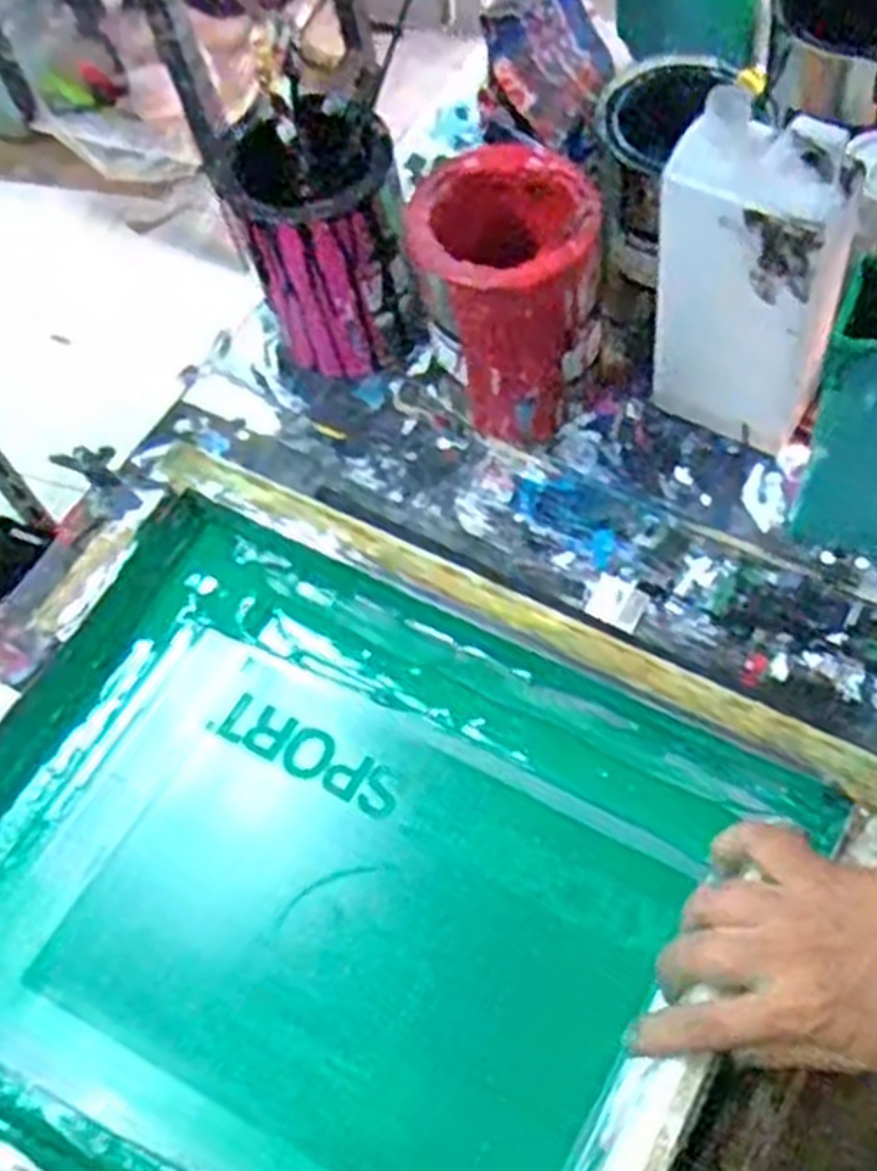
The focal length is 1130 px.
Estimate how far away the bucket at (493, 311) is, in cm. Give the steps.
Edges: (503, 142), (503, 442)
True size ≈ 18.8 cm
Size in pixels = 442 - 142 = 300 px
Depth = focal length · true size / size in pixels = 1130 · 18.8 / 300 = 70.8 cm
